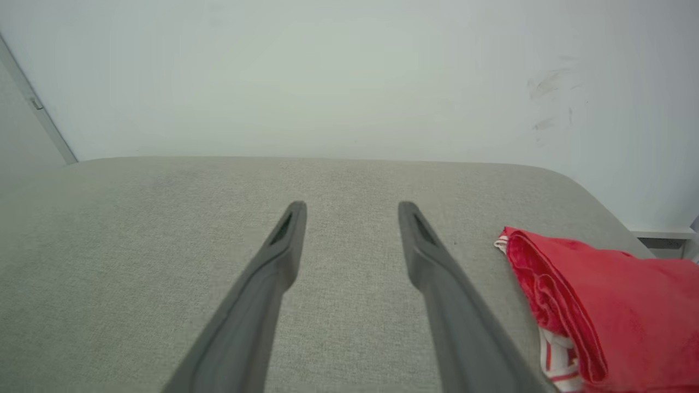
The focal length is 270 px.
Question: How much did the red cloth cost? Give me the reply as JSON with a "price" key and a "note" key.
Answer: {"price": null, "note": "The photo can't show what the cloth cost."}

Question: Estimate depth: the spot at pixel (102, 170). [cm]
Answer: 54.7 centimeters

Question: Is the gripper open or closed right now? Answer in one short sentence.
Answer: The gripper is open.

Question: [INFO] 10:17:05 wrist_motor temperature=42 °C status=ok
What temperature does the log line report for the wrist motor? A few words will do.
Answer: 42 °C

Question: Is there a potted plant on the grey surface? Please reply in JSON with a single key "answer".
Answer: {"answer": "no"}

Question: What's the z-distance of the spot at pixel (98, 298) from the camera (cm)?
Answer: 26.9 centimeters

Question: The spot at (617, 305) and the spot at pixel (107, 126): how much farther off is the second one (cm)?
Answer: 59.2 centimeters

